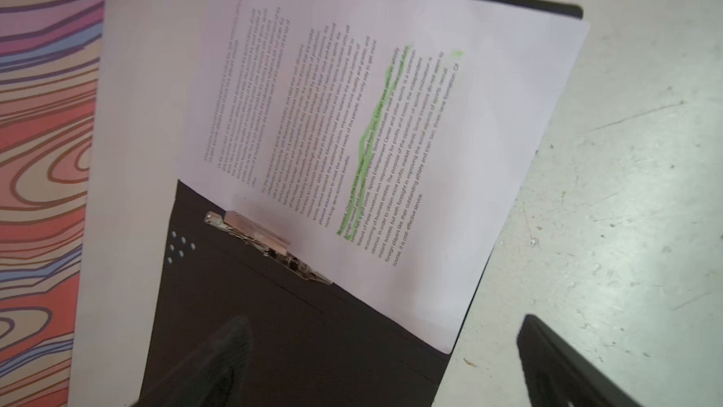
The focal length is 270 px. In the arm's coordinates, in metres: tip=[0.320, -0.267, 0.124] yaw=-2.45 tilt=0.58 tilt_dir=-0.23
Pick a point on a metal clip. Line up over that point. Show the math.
Metal clip: at (259, 236)
Spot straight below the gripper: (432, 252)
Offset right in the image ≈ -0.156 m
Offset up in the image ≈ 0.001 m
Image right, in the arm's axes = (cos(yaw), sin(yaw)) = (cos(-2.45), sin(-2.45)) = (-0.770, -0.638)
Image up, in the arm's axes = (-sin(yaw), cos(yaw)) = (0.638, -0.770)
Move = offset right * image right + offset up * image up = -0.156 * (-0.770, -0.638) + 0.001 * (0.638, -0.770) = (0.121, 0.099) m
Goal = tip + move = (0.320, -0.267) + (0.121, 0.099) = (0.441, -0.168) m
Length of the move = sqrt(0.121^2 + 0.099^2) = 0.156 m
Lined up to begin with (within 0.02 m)? 0.156 >= 0.02, so no
